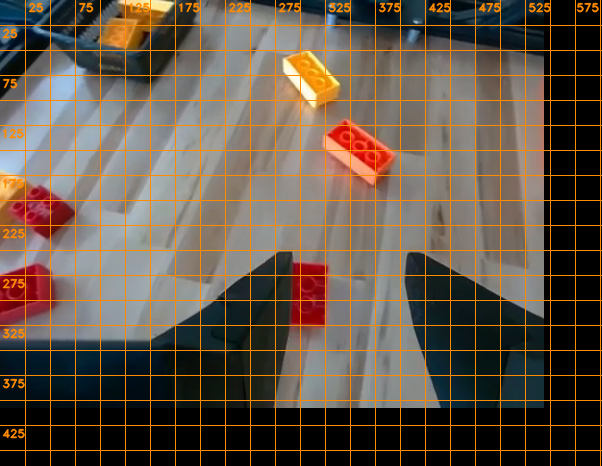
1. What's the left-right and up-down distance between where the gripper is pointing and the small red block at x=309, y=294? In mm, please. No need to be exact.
Left: 20 mm and down: 102 mm.
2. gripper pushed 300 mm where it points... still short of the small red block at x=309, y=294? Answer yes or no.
No.
